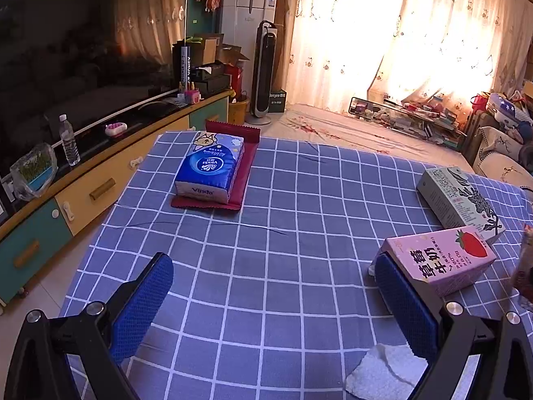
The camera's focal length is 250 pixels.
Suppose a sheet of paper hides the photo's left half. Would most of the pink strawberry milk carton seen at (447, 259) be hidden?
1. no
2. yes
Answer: 1.
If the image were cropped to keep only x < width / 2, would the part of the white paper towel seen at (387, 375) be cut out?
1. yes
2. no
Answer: 1.
